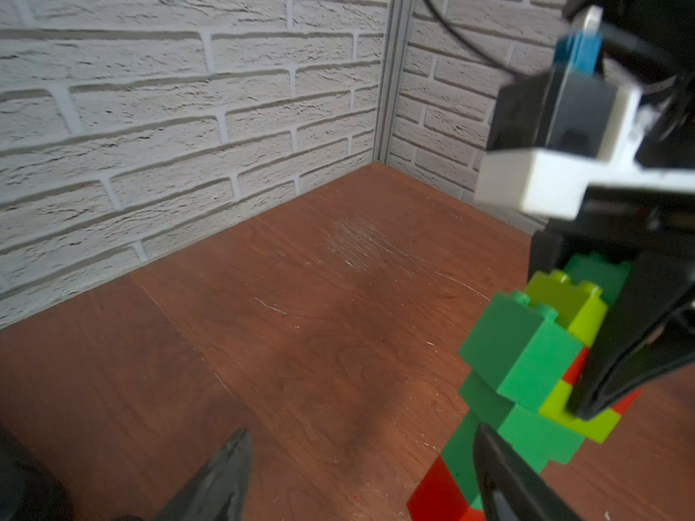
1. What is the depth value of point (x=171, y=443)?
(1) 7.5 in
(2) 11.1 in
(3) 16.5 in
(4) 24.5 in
2
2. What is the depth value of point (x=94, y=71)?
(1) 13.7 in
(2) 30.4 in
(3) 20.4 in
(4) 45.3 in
1
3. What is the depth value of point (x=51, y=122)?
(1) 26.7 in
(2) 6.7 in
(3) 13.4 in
3
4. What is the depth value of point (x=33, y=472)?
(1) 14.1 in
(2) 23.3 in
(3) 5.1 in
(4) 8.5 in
4
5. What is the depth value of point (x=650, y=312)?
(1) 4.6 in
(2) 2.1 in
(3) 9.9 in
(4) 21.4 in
1
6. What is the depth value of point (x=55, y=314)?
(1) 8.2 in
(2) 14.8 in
2
